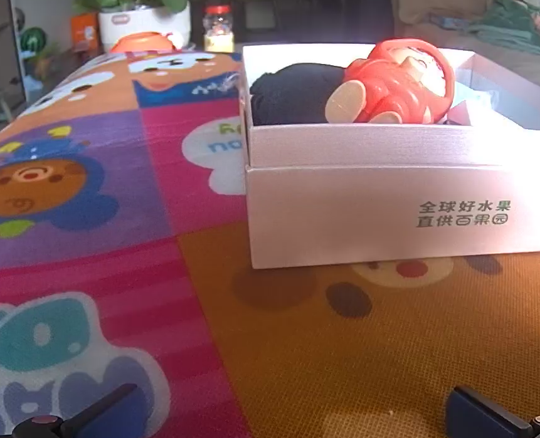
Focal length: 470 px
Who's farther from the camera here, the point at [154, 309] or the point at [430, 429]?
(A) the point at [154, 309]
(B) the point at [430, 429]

A

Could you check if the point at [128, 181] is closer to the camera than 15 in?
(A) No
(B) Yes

B

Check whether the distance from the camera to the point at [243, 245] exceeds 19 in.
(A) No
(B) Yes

A

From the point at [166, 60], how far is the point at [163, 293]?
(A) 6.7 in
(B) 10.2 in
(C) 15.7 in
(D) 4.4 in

C

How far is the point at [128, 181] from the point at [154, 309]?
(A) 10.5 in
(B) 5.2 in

B

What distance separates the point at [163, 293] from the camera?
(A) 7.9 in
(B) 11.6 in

A

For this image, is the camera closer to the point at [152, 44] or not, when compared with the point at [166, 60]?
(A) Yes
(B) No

B

